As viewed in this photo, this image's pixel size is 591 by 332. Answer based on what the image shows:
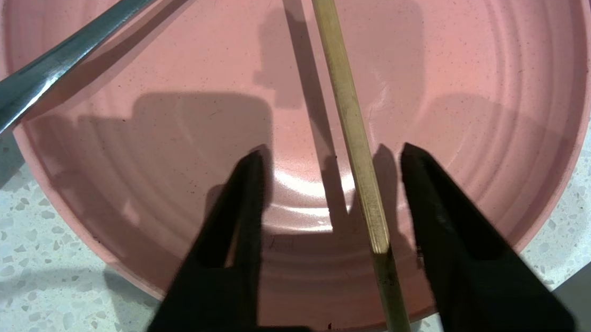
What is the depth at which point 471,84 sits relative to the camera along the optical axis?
150 millimetres

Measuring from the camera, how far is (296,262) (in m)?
0.14

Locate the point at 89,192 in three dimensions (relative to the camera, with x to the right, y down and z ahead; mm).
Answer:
(-72, 9, 122)

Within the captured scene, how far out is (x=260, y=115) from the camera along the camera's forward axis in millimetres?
148

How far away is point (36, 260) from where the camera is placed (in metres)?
0.14

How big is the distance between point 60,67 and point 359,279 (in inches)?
5.11

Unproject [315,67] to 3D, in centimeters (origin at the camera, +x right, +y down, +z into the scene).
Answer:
(0.9, -4.3, 15.1)

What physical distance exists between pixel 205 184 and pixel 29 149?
5.7 cm

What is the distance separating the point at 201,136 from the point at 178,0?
0.195 ft

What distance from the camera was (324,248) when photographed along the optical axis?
13.9 centimetres

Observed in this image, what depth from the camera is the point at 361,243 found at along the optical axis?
0.458ft

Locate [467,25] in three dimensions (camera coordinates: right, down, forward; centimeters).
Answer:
(7.6, -6.2, 15.1)

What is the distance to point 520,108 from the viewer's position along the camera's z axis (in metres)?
0.14

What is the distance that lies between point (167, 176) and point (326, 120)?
69 mm

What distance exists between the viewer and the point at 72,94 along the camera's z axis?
135mm

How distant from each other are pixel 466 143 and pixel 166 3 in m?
0.14

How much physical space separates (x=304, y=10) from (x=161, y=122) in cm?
7.8

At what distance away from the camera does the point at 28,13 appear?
4.86 inches
